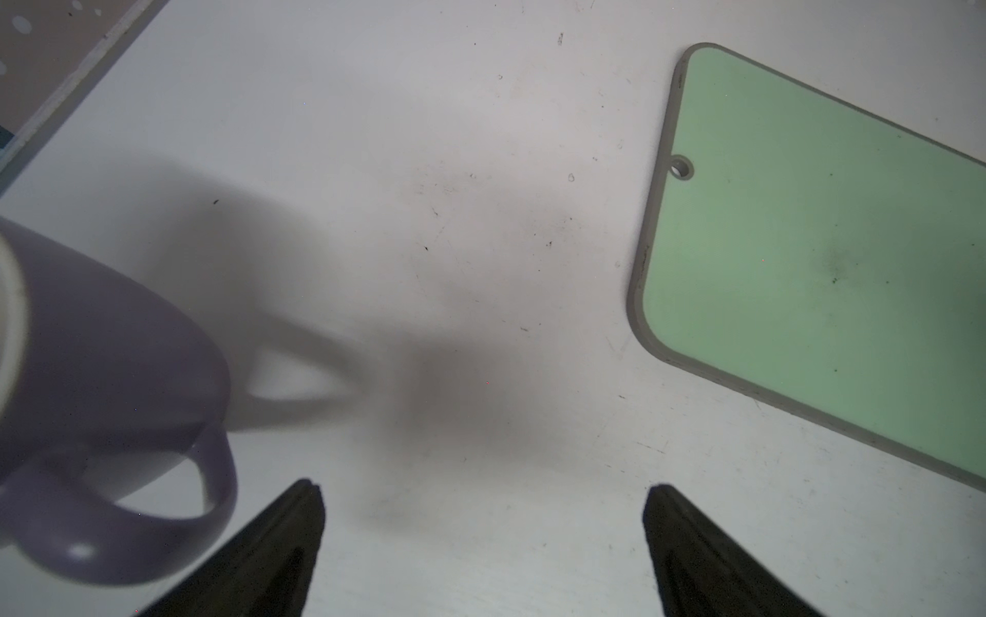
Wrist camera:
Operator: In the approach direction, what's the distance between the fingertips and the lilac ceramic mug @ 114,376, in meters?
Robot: It's 0.012 meters.
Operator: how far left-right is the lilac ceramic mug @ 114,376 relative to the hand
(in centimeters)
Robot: Best guess: 10.0 centimeters to the left.
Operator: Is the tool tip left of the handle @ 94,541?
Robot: No.
